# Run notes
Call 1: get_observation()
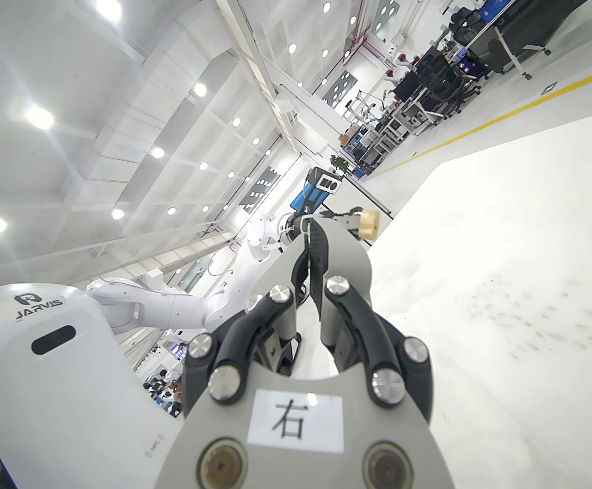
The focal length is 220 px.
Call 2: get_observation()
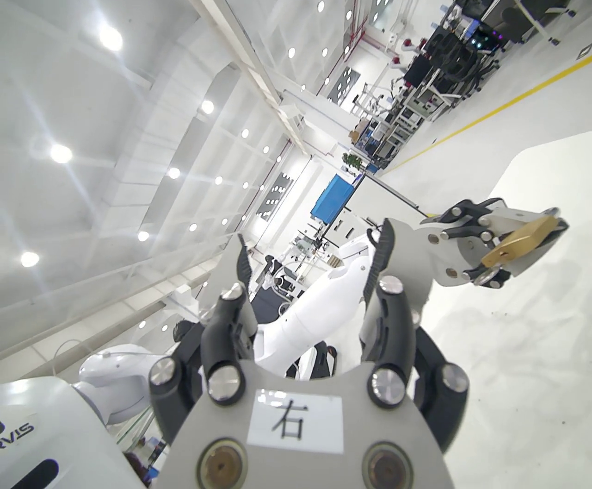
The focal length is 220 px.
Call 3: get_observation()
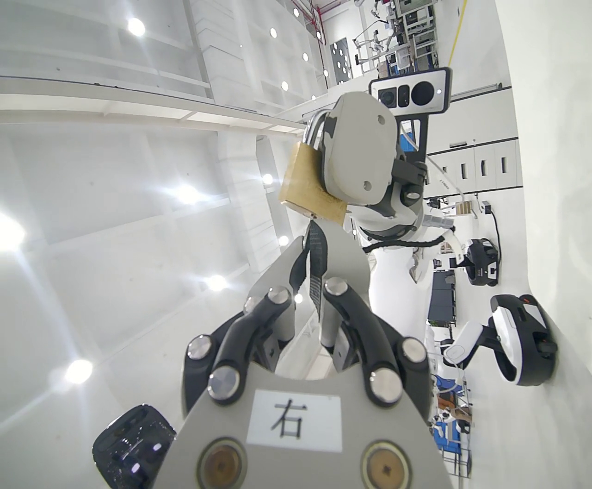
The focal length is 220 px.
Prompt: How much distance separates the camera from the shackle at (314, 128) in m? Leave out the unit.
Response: 0.11

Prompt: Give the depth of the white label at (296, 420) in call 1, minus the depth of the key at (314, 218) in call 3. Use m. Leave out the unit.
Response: -0.07

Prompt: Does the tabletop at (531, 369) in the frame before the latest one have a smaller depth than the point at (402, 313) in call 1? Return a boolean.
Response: true

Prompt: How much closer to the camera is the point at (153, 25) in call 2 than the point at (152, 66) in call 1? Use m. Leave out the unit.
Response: 0.33

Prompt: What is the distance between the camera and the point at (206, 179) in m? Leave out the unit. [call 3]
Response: 3.33

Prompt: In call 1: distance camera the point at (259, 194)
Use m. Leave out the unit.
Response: 6.34

